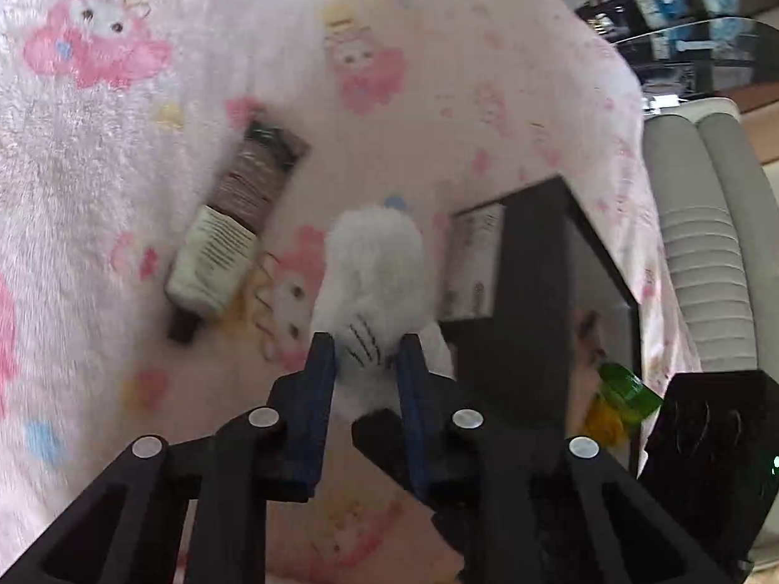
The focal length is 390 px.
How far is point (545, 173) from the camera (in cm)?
47.1
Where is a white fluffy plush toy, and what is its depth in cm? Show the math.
Pixel: (372, 298)
Endpoints: (312, 326), (429, 298)
Size in pixels = sqrt((429 - 312)^2 + (326 - 298)^2) = 120 px
Physical size ≈ 4.0 cm
Depth = focal length * physical size / size in pixels = 390 * 4.0 / 120 = 13.0 cm
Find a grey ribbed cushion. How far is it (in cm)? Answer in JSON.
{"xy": [682, 154], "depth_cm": 93.9}
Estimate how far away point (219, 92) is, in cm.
19.2
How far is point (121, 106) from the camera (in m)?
0.15
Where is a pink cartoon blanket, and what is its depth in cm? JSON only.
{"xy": [80, 24], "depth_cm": 13.5}
